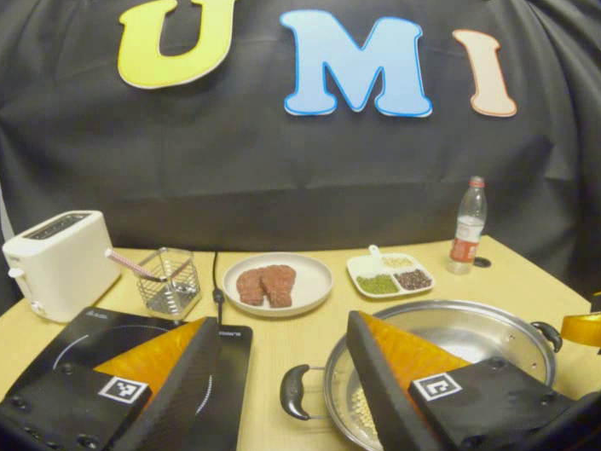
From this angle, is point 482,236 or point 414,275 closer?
point 414,275

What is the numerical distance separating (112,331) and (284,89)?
0.654 metres

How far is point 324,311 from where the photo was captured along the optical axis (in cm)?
48.1

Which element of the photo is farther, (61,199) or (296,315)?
(61,199)

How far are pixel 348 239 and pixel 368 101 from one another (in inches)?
16.08

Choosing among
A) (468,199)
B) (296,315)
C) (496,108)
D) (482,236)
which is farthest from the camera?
(482,236)

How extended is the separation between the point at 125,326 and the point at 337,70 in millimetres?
739

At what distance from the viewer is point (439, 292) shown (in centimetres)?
50.4

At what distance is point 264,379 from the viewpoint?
320mm

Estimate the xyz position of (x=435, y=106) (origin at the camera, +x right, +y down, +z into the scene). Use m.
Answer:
(0.372, -0.349, 0.601)

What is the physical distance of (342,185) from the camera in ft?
2.187

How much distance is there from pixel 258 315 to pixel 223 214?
0.330 metres

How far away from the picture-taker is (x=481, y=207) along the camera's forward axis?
0.522 meters

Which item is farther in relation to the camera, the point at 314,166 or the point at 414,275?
the point at 314,166

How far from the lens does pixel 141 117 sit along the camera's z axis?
0.542 m

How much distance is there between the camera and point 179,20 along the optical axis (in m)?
0.461

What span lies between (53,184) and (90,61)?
434 millimetres

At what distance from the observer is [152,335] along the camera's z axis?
0.313 meters

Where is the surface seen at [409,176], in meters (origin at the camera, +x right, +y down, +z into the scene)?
(0.290, -0.138, 0.668)

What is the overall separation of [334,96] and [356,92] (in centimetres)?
6.1

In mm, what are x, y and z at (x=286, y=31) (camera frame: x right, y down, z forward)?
(-23, -535, 505)

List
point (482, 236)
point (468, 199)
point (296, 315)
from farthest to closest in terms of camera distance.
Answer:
point (482, 236)
point (468, 199)
point (296, 315)

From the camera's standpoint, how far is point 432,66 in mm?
561
